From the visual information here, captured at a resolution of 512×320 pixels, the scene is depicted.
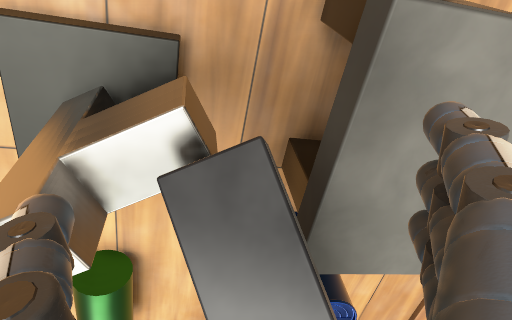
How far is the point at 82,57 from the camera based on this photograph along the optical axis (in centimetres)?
28.0

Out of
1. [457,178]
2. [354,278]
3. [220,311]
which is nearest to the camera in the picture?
[457,178]

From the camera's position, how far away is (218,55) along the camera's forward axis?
31.5 centimetres

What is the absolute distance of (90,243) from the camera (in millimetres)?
198

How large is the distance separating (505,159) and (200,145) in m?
0.158

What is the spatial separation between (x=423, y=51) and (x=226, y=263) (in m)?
0.148

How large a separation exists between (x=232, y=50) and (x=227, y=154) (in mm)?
169

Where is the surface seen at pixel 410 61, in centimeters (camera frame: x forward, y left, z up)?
(18.1, -8.1, 5.2)

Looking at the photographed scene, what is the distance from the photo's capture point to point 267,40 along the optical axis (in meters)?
0.314

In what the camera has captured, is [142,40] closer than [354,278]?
Yes

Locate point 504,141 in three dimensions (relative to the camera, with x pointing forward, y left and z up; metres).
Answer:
(0.091, -0.065, 0.005)

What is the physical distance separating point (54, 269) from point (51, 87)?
0.797 ft

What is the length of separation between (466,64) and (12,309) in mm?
219

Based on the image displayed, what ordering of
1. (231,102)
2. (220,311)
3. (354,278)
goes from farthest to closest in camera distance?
(354,278), (231,102), (220,311)

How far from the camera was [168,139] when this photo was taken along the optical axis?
0.203 meters

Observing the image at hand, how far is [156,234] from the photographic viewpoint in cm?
42.4

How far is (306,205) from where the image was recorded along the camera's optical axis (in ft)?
0.831

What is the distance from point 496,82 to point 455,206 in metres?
0.154

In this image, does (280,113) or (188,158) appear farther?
(280,113)

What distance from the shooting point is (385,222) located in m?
0.248

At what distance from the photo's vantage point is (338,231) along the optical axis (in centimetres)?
24.6

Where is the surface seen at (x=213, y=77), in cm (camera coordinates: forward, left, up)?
(32.5, 4.0, 7.8)

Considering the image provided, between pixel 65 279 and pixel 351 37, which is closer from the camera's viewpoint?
pixel 65 279
